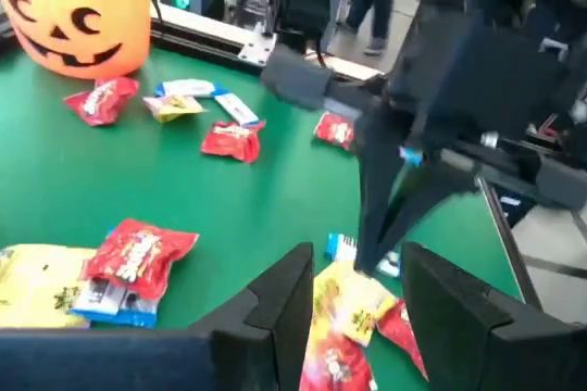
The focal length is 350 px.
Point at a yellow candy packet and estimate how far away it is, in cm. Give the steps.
Position in the image: (171, 106)
Endpoints: (150, 110), (200, 106)
Size in pixels = √((200 - 150)² + (110 - 106)²) = 50 px
True size ≈ 6.2 cm
Distance = focal length × true size / size in pixels = 350 × 6.2 / 50 = 43.4 cm
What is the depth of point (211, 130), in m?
0.466
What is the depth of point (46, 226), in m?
0.320
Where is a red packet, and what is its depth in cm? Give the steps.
Position in the image: (99, 103)
Endpoints: (79, 116), (137, 82)
Size in pixels = √((137 - 79)² + (116 - 82)²) = 67 px
True size ≈ 8.0 cm
Distance = focal length × true size / size in pixels = 350 × 8.0 / 67 = 41.8 cm
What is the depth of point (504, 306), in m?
0.065
